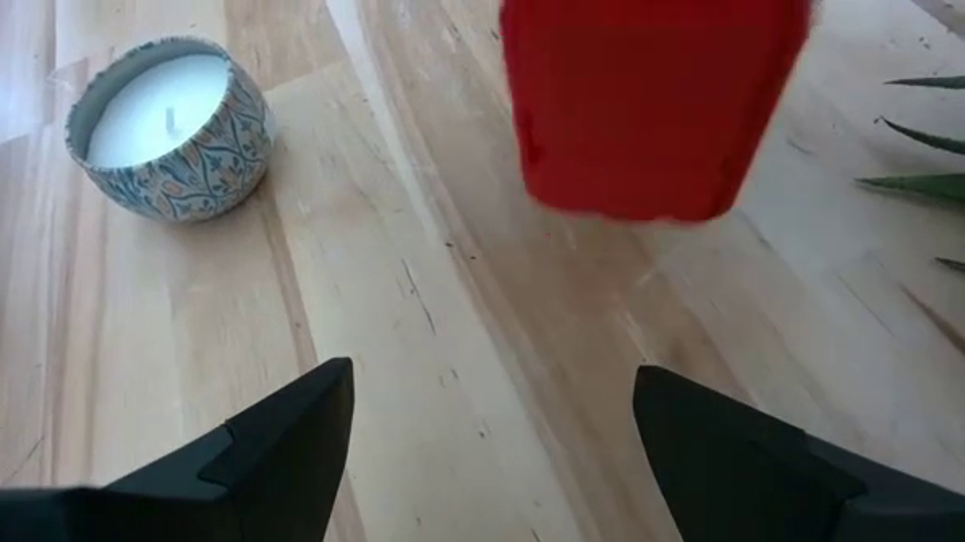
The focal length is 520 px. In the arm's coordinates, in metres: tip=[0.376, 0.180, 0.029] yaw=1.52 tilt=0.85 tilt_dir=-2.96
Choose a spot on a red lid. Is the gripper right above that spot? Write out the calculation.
Red lid: at (679, 94)
Where the gripper would land: (521, 419)
Error right in the image ≈ 0.042 m
Error up in the image ≈ 0.048 m
Image right, in the arm's axes = (cos(yaw), sin(yaw)) = (cos(1.52), sin(1.52)) = (0.051, 0.999)
Image up, in the arm's axes = (-sin(yaw), cos(yaw)) = (-0.999, 0.051)
Move = error right × image right + error up × image up = 0.042 × (0.051, 0.999) + 0.048 × (-0.999, 0.051) = (-0.046, 0.044) m
New position = tip + move = (0.376, 0.180) + (-0.046, 0.044) = (0.330, 0.224) m
Length of the move = √((-0.046)² + 0.044²) = 0.064 m
Lined up (within 0.02 m)? 0.064 ≥ 0.02, so no
